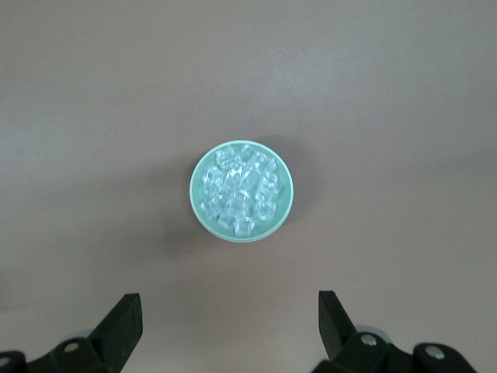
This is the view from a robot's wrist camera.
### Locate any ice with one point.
(241, 191)

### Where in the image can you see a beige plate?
Beige plate not found.

